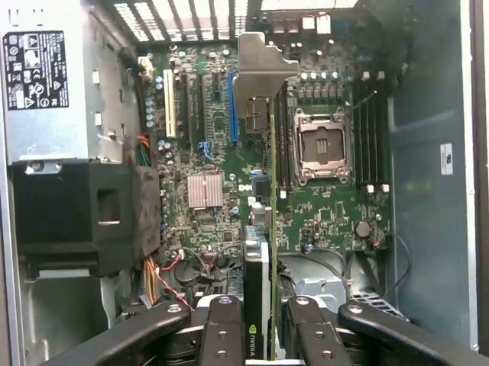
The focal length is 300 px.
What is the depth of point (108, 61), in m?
0.306
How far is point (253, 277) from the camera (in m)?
0.125
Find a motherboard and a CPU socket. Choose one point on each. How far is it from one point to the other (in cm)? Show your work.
Motherboard: pixel (328, 110), depth ≈ 40.0 cm
CPU socket: pixel (322, 135), depth ≈ 39.8 cm
Gap in the image plane ≈ 3.4 cm
Depth gap = 40.0 - 39.8 = 0.2 cm
Total distance = √(gap in the image plane² + depth gap²) = √(3.4² + 0.2²) = 3.4 cm
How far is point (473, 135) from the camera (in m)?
0.255
